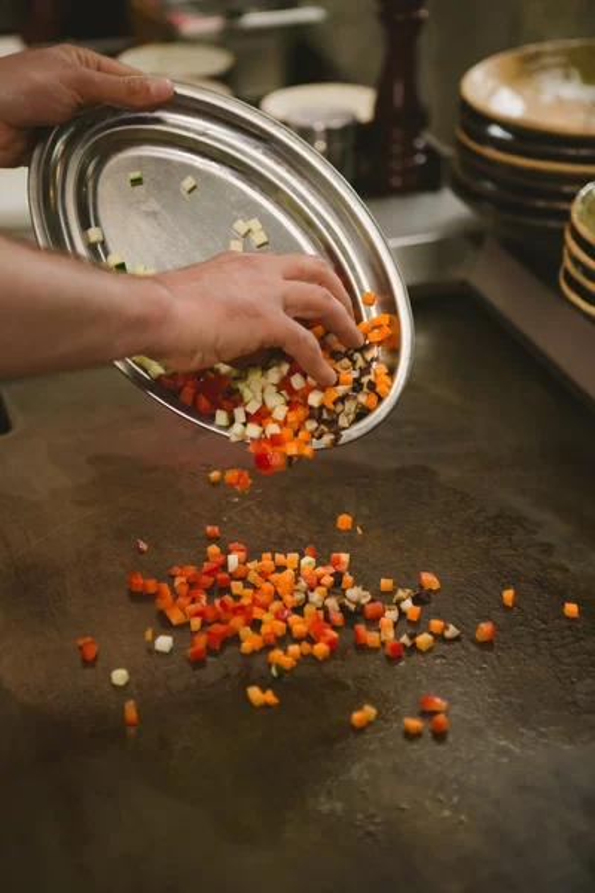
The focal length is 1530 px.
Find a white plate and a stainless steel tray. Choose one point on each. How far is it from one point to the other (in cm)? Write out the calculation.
White plate: at (180, 60), depth ≈ 200.6 cm
Stainless steel tray: at (208, 213), depth ≈ 133.0 cm
Difference in the image plane ≈ 31.4 cm
Depth difference = 200.6 - 133.0 = 67.6 cm
Total distance = √(difference in the image plane² + depth difference²) = √(31.4² + 67.6²) = 74.5 cm
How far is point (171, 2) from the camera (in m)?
2.237
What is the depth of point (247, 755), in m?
1.122
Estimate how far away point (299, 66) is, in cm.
231.3
